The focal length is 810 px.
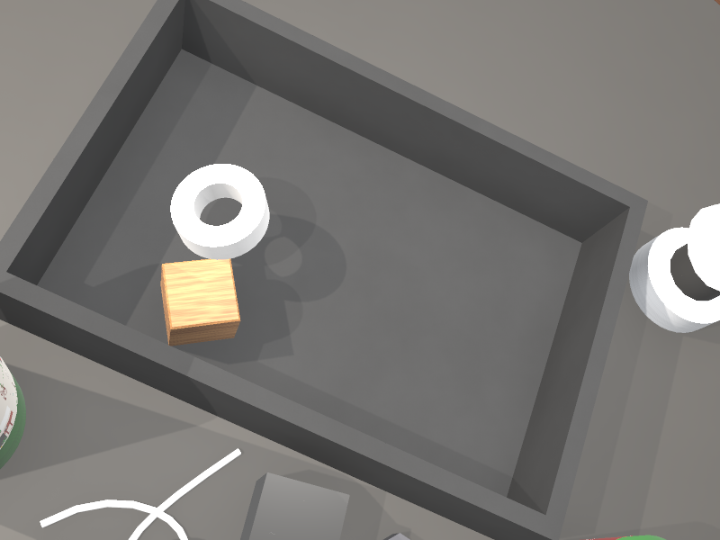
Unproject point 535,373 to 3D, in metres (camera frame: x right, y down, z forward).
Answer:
(0.132, 0.078, 0.612)

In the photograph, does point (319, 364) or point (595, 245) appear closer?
point (319, 364)

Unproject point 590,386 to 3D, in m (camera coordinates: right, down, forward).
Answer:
(0.153, 0.077, 0.538)

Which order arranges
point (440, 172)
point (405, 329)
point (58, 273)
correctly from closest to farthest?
point (58, 273), point (405, 329), point (440, 172)

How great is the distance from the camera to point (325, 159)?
0.630 metres

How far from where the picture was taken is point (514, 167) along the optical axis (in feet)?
1.992

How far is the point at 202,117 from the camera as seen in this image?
0.617 m

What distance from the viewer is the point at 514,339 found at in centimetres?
61.7

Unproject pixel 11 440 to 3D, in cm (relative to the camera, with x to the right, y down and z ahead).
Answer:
(-20.9, 10.2, 48.5)

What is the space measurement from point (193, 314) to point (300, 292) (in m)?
0.095

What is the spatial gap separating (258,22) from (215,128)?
89 mm

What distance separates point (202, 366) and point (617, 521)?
0.328 metres

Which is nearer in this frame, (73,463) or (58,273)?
(73,463)

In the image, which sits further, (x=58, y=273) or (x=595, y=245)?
(x=595, y=245)

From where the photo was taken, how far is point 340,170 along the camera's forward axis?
0.630 m

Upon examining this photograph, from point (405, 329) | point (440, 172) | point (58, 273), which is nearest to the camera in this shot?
point (58, 273)

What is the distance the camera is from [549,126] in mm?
698

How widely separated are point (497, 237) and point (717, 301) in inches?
7.06

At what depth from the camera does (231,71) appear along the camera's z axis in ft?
2.080

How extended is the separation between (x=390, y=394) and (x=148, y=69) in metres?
0.286

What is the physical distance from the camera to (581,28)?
74.6cm

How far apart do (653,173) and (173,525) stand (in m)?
0.490

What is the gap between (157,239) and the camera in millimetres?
575
